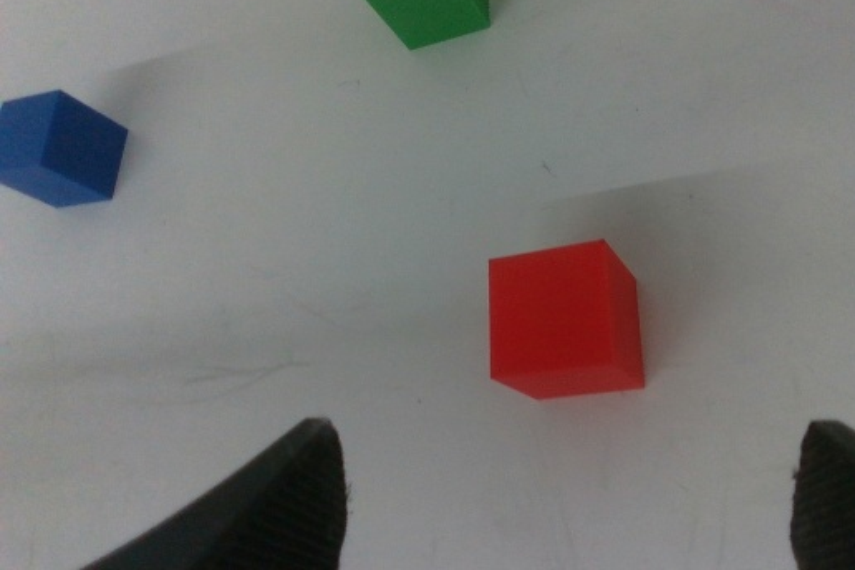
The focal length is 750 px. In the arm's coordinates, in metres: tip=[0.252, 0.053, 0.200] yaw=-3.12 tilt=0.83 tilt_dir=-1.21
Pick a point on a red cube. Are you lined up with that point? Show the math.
Red cube: at (565, 323)
Going straight down, the gripper lands at: (721, 555)
Offset right in the image: about -0.039 m
Offset up in the image: about 0.075 m
Image right, in the arm's axes = (cos(yaw), sin(yaw)) = (cos(-3.12), sin(-3.12)) = (-1.000, -0.022)
Image up, in the arm's axes = (-sin(yaw), cos(yaw)) = (0.022, -1.000)
Move = offset right * image right + offset up * image up = -0.039 * (-1.000, -0.022) + 0.075 * (0.022, -1.000) = (0.041, -0.074) m
Target = tip + move = (0.252, 0.053) + (0.041, -0.074) = (0.293, -0.021) m
Length of the move = sqrt(0.041^2 + (-0.074)^2) = 0.085 m
Lined up (within 0.02 m)? 0.085 >= 0.02, so no
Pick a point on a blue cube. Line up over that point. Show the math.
Blue cube: at (60, 140)
Going straight down, the gripper lands at: (721, 555)
Offset right in the image: about -0.355 m
Offset up in the image: about 0.234 m
Image right, in the arm's axes = (cos(yaw), sin(yaw)) = (cos(-3.12), sin(-3.12)) = (-1.000, -0.022)
Image up, in the arm's axes = (-sin(yaw), cos(yaw)) = (0.022, -1.000)
Move = offset right * image right + offset up * image up = -0.355 * (-1.000, -0.022) + 0.234 * (0.022, -1.000) = (0.360, -0.226) m
Target = tip + move = (0.252, 0.053) + (0.360, -0.226) = (0.612, -0.173) m
Length of the move = sqrt(0.360^2 + (-0.226)^2) = 0.425 m
Lined up before the move (within 0.02 m)? 0.425 >= 0.02, so no
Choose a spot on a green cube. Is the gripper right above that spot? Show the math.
Green cube: at (433, 5)
Going straight down, the gripper lands at: (721, 555)
Offset right in the image: about -0.116 m
Offset up in the image: about 0.271 m
Image right, in the arm's axes = (cos(yaw), sin(yaw)) = (cos(-3.12), sin(-3.12)) = (-1.000, -0.022)
Image up, in the arm's axes = (-sin(yaw), cos(yaw)) = (0.022, -1.000)
Move = offset right * image right + offset up * image up = -0.116 * (-1.000, -0.022) + 0.271 * (0.022, -1.000) = (0.122, -0.268) m
Target = tip + move = (0.252, 0.053) + (0.122, -0.268) = (0.374, -0.215) m
Length of the move = sqrt(0.122^2 + (-0.268)^2) = 0.294 m
Lined up (within 0.02 m)? 0.294 >= 0.02, so no
